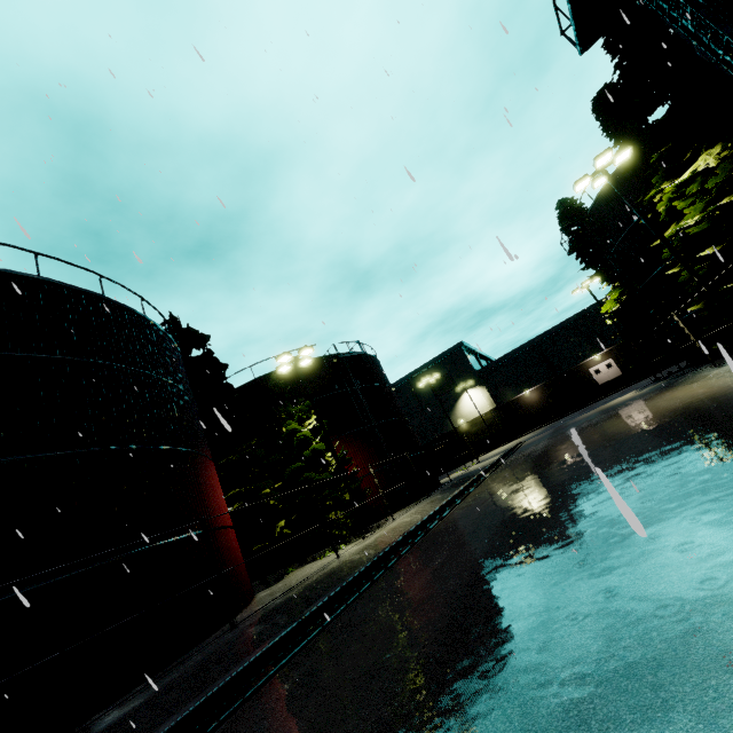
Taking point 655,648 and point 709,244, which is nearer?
point 655,648

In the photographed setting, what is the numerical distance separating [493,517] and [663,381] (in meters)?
23.2

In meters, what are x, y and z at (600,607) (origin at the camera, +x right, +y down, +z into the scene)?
(2.04, 2.10, 3.19)

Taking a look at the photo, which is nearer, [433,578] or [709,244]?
[433,578]

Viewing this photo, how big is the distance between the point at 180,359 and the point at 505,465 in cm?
1860

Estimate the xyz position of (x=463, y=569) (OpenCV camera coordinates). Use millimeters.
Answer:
(1597, 3354, 6047)

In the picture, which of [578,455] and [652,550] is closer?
[652,550]

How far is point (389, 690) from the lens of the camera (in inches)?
138

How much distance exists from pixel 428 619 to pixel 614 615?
2.45 meters

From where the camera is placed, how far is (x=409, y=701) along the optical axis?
3180 mm

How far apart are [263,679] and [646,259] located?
91.6 feet

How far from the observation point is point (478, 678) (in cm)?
304

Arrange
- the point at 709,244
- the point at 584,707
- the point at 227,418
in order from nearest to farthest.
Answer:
the point at 584,707 < the point at 709,244 < the point at 227,418

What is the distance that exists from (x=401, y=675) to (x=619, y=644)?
6.90ft

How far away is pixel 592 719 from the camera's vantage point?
2145mm

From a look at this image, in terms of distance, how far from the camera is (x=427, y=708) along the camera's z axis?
2.97 m

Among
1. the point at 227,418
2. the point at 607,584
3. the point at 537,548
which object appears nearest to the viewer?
the point at 607,584

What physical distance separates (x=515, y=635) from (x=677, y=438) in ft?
23.1

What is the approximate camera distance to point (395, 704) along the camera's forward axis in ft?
10.6

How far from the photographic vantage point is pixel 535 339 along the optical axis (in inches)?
1957

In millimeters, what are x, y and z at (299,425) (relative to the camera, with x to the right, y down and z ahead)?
(-4136, 3641, 22625)

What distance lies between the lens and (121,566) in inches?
382

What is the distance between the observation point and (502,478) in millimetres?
15922
